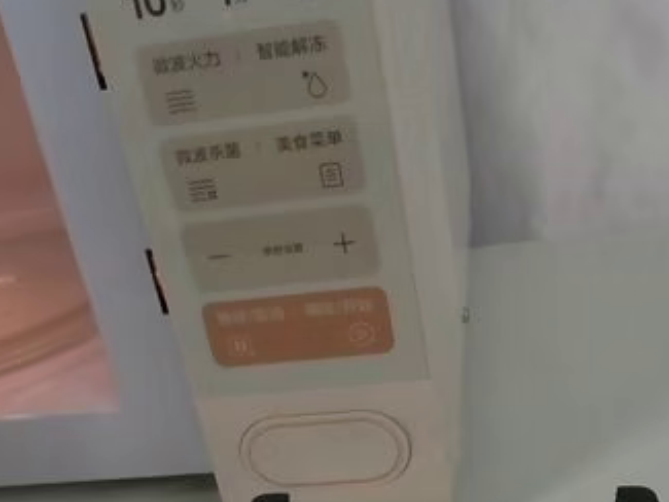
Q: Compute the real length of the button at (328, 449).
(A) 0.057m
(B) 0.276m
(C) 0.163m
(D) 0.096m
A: (A) 0.057m
